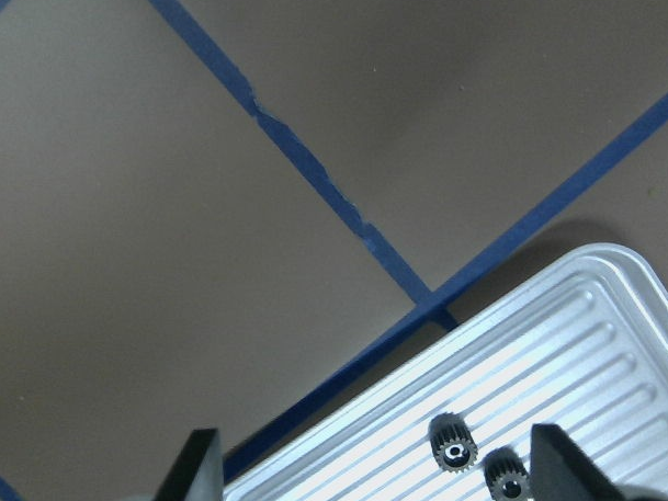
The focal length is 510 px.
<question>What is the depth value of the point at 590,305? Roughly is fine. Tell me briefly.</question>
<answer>246 mm.</answer>
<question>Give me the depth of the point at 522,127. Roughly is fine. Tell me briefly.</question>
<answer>Looks like 234 mm.</answer>
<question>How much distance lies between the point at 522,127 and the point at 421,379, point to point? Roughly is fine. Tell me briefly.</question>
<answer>Somewhere around 130 mm.</answer>
